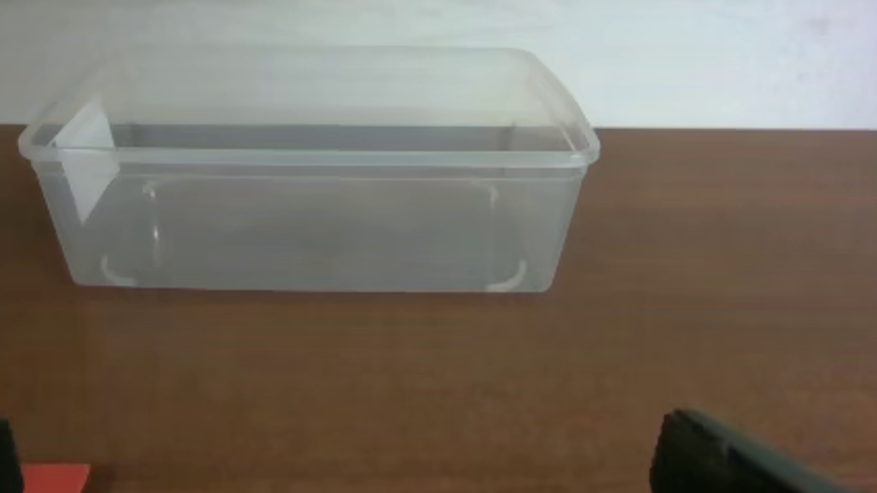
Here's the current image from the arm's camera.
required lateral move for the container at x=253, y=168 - left
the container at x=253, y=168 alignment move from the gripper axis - 4.6 cm left, then 6.4 cm down
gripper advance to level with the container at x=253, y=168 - 25.7 cm
